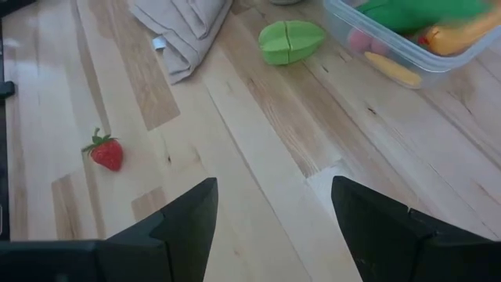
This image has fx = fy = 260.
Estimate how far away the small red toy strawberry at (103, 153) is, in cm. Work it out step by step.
True span ≈ 3.2 cm
Edges: (98, 163), (114, 138)
Apparent span = √((114 - 98)² + (163 - 138)²) = 30 px
Depth = focal length × true span / apparent span = 260 × 3.2 / 30 = 27.7 cm
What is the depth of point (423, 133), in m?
0.258
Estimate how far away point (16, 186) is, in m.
0.312
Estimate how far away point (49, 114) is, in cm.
35.4
